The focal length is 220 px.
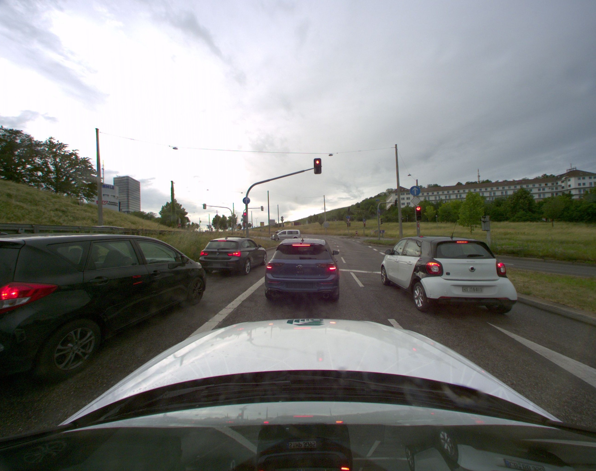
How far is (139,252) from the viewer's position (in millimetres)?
3552

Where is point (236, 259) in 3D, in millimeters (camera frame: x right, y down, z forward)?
(-2386, 906, 8062)

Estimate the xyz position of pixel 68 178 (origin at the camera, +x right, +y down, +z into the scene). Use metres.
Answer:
(-39.34, -9.27, 37.56)

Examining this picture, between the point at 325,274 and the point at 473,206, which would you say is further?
the point at 473,206

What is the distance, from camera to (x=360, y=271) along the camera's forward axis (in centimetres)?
951

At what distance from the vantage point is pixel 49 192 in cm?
3190

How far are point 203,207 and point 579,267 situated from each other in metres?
44.2

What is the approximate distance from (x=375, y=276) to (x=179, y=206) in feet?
253

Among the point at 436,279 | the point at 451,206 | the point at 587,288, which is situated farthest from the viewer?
the point at 451,206

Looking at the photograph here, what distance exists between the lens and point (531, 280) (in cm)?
697

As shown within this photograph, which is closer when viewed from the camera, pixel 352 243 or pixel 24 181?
pixel 352 243

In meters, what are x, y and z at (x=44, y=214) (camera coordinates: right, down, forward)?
(-24.98, -1.91, 21.66)

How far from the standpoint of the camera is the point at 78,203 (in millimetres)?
31745

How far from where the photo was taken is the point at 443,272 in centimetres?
428

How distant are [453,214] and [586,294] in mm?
75283

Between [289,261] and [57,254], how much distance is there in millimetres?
3424

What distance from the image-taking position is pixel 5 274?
2.35 meters

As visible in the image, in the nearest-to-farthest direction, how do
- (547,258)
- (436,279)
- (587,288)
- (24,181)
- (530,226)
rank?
1. (436,279)
2. (587,288)
3. (547,258)
4. (24,181)
5. (530,226)

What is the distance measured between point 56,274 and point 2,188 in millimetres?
36947

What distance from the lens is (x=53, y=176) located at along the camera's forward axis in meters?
34.8

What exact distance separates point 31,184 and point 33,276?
51.4 meters

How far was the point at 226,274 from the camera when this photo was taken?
8.20m

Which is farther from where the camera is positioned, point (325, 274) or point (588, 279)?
point (588, 279)
